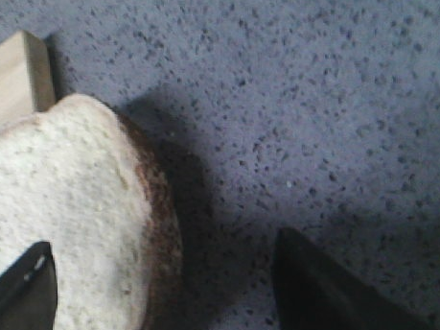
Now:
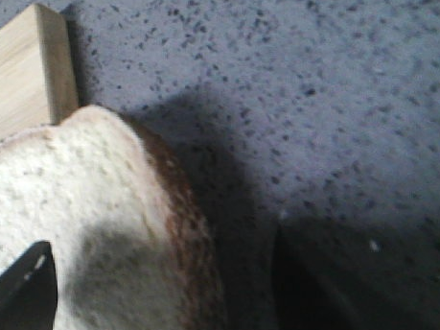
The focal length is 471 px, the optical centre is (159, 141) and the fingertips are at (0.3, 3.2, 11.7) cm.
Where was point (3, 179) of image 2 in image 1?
out of view
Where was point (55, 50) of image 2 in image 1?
[38, 66]
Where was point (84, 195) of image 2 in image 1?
[69, 161]
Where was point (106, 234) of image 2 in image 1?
[87, 187]
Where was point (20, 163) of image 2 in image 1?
[12, 146]
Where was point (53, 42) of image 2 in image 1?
[36, 61]
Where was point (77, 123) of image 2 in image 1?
[62, 108]
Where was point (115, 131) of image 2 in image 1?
[94, 110]
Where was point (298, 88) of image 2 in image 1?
[233, 81]
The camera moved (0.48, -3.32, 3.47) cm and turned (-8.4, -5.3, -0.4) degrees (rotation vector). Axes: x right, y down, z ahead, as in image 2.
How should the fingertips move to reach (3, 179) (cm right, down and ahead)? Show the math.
In image 1: out of view, so can't triangulate
Estimated depth: about 15.7 cm
Right of the camera = (x - centre x) * depth / focal length = (3 - 159) * 15.7 / 471 = -5.2 cm
Down from the camera = (y - centre y) * depth / focal length = (179 - 141) * 15.7 / 471 = 1.3 cm
Offset = (right, down, depth) - fingertips = (-5.2, 1.3, 15.7) - (0.3, 3.2, 11.7) = (-5.5, -1.9, 4.0) cm
Is that point where the fingertips would close? no
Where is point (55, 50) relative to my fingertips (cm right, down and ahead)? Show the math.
In image 1: (38, 66)
Lens distortion: small
With the camera's turn undone = (38, 66) rotated by (8.4, 5.3, 0.4) degrees = (81, -6)
Shift in y = -6 - 50 = -56 px
Pixels from centre = -6 - 141 = -147 px
Depth = (focal length * move down - pixels from centre * move ahead) / shift = (471 * (-3.32) - (-147) * 3.47) / (-56) = (-1563.72 - (-510.09)) / (-56) = -1053.63 / (-56) = 18.8 cm
Right of the camera = (x - centre x) * depth / focal length = (55 - 159) * 18.8 / 471 = -4.2 cm
Down from the camera = (y - centre y) * depth / focal length = (50 - 141) * 18.8 / 471 = -3.6 cm
Offset = (right, down, depth) - fingertips = (-4.2, -3.6, 18.8) - (0.3, 3.2, 11.7) = (-4.5, -6.8, 7.1) cm
Is that point where the fingertips would close? no
